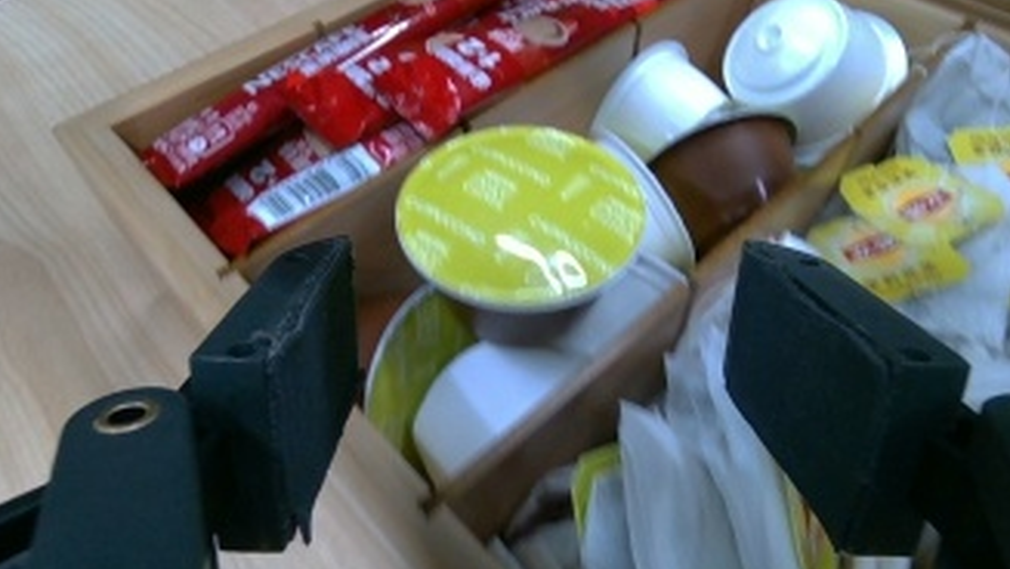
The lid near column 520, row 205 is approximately 2.0 inches in width.
